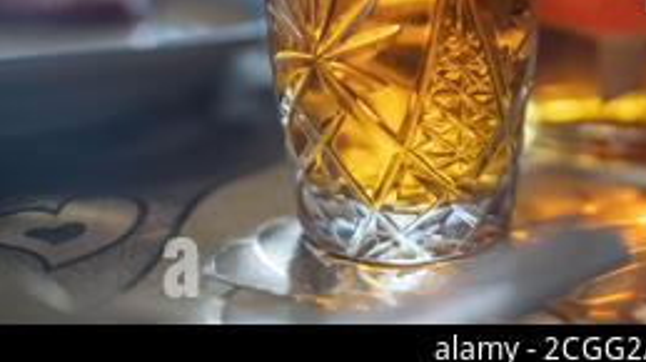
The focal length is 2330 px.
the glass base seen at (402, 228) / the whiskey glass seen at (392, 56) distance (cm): 3
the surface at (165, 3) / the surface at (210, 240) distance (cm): 15
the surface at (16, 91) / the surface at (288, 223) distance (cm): 6
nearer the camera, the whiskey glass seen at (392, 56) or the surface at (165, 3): whiskey glass seen at (392, 56)
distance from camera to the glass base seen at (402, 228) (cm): 39
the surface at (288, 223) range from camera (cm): 40
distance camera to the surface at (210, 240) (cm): 40
